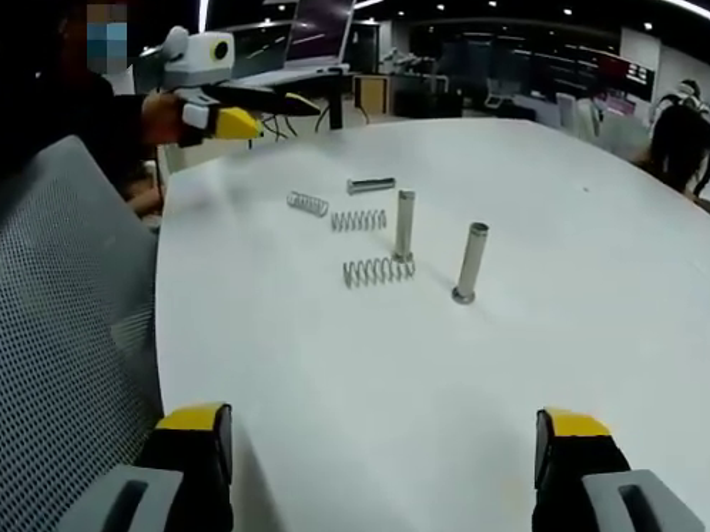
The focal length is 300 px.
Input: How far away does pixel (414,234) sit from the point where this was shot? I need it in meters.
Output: Roughly 0.272 meters from the viewpoint.
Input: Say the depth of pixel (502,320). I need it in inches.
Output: About 7.3 inches from the camera.
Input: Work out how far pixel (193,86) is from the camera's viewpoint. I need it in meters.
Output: Around 0.248 meters.
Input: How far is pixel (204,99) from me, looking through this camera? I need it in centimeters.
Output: It's roughly 23.1 centimeters from the lens.
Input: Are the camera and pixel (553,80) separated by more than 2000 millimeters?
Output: yep
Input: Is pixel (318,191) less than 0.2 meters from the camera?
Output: nope
